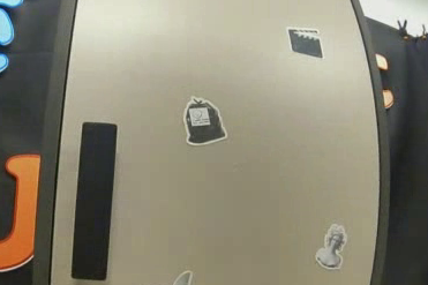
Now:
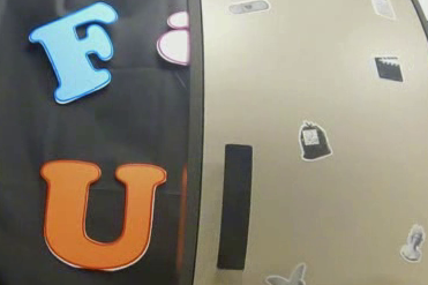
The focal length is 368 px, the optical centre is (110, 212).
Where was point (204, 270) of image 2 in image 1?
[60, 276]
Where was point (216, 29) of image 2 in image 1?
out of view
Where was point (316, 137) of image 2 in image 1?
[207, 117]
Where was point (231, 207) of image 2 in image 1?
[89, 200]
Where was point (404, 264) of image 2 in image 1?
[319, 272]
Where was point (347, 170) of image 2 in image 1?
[246, 156]
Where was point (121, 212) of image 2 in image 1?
[11, 208]
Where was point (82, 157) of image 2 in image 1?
out of view
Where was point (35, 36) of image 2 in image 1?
out of view
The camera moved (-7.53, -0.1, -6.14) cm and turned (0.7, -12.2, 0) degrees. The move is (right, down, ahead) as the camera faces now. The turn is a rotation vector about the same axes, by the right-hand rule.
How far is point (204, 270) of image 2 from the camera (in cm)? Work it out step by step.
Same point in image 1: (60, 276)
Lens distortion: too large to triangulate
Estimated depth ≈ 38.1 cm
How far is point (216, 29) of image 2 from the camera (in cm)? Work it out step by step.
Same point in image 1: out of view, so can't triangulate
Estimated depth ≈ 38.3 cm
